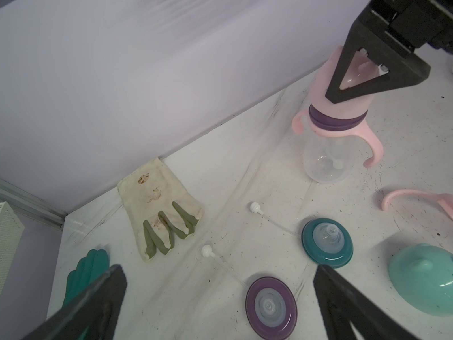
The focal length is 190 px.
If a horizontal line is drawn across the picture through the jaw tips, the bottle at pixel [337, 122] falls above it.
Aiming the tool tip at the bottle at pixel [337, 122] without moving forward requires 14 cm to the right and 3 cm up.
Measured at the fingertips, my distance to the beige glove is 34 cm.
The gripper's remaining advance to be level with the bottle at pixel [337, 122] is 17 cm.
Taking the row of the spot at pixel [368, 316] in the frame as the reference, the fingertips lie above it.
